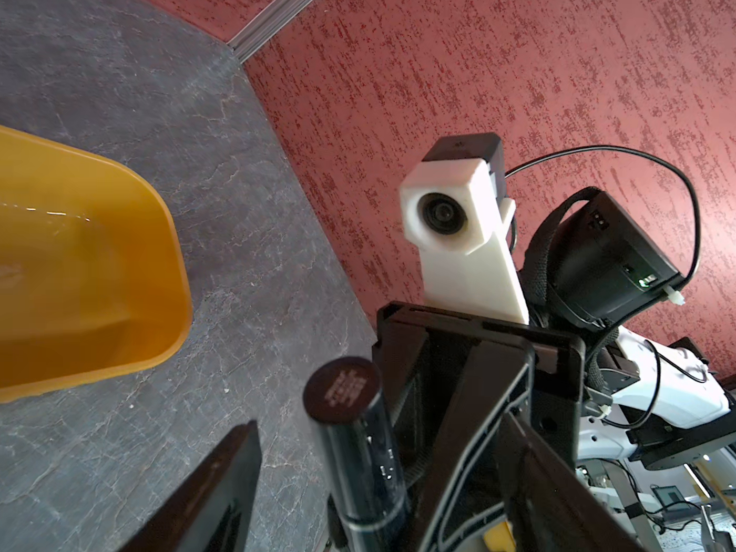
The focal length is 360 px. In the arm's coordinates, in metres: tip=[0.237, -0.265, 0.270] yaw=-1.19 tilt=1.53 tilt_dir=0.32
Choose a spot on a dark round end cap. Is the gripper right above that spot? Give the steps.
Dark round end cap: pixel (342, 389)
Where the gripper would land: (379, 438)
Error right in the image ≈ -0.019 m
Error up in the image ≈ 0.002 m
Image right, in the arm's axes = (cos(yaw), sin(yaw)) = (cos(-1.19), sin(-1.19)) = (0.372, -0.928)
Image up, in the arm's axes = (-sin(yaw), cos(yaw)) = (0.928, 0.372)
Move = error right × image right + error up × image up = -0.019 × (0.372, -0.928) + 0.002 × (0.928, 0.372) = (-0.005, 0.018) m
Goal = tip + move = (0.237, -0.265) + (-0.005, 0.018) = (0.232, -0.247) m
Length of the move = √((-0.005)² + 0.018²) = 0.019 m
Lined up (within 0.02 m)? 0.019 < 0.02, so yes
